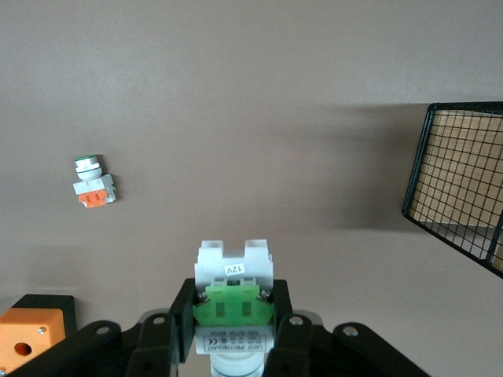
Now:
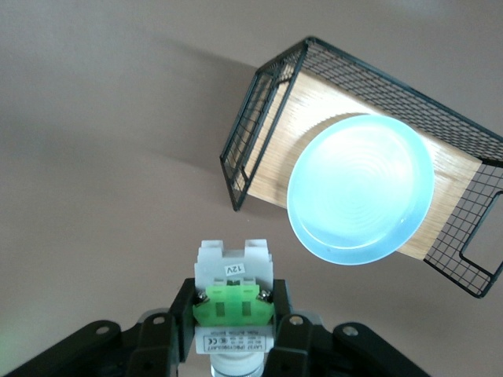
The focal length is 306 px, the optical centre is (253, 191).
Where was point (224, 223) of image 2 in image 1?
[416, 278]
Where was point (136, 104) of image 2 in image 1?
[303, 184]
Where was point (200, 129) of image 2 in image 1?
[375, 189]
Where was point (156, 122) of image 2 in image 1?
[327, 196]
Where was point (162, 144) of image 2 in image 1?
[337, 216]
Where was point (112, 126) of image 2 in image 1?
[283, 213]
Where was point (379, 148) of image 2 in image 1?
out of view
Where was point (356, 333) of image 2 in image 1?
on the gripper
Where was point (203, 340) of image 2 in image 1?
moved
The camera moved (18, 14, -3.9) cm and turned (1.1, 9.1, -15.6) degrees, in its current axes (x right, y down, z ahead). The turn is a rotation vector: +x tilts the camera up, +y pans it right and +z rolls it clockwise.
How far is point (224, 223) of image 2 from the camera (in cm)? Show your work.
In image 1: (416, 278)
Lens distortion: small
Corrected for the turn = (416, 278) rotated by (-1.1, -9.1, 15.6) degrees = (332, 311)
Disparity in x = 332 - 224 = 108 px
Pixels from centre = 332 - 253 = 79 px
Depth = (focal length × move right - pixels from centre × move ahead) / disparity = (306 × 18 - 79 × (-3.9)) / 108 = (5508 - (-308.1)) / 108 = 5816.1 / 108 = 53.9 cm
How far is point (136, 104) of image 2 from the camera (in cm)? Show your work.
In image 1: (303, 184)
Lens distortion: small
Corrected for the turn = (303, 184) rotated by (-1.1, -9.1, 15.6) degrees = (254, 197)
Disparity in x = 254 - 136 = 118 px
Pixels from centre = 254 - 253 = 1 px
Depth = (focal length × move right - pixels from centre × move ahead) / disparity = (306 × 18 - 1 × (-3.9)) / 118 = (5508 - (-3.9)) / 118 = 5511.9 / 118 = 46.7 cm
